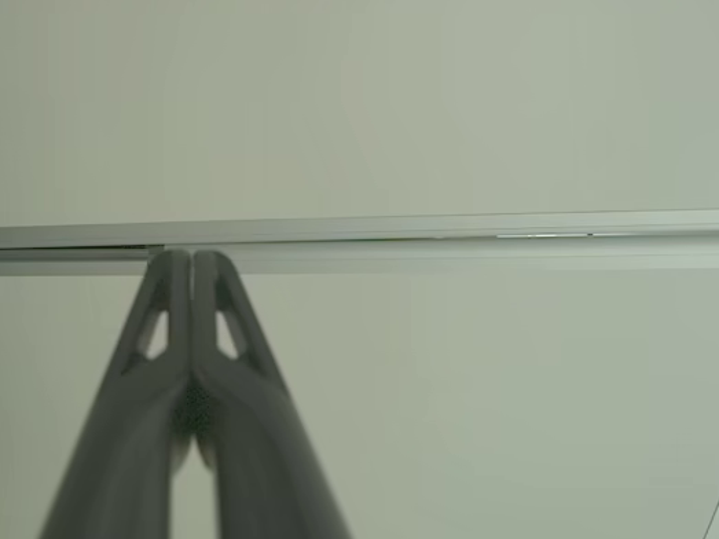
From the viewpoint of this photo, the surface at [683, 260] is 85.1 cm away.
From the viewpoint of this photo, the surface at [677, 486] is 103.4 cm away.
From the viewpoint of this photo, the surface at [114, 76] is 62.3 cm away.
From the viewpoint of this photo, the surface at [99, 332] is 76.0 cm away.
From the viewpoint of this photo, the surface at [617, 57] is 71.8 cm away.
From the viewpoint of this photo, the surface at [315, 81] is 66.8 cm away.
